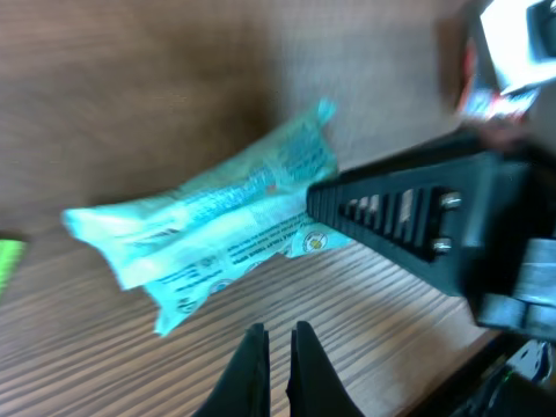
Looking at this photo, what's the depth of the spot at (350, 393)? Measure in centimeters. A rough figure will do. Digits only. 33
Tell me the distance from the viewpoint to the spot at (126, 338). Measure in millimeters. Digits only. 219
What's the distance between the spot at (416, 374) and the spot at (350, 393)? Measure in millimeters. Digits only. 93
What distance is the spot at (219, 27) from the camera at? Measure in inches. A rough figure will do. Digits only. 9
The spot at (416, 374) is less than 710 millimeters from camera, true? yes
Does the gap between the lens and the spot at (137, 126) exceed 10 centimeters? yes
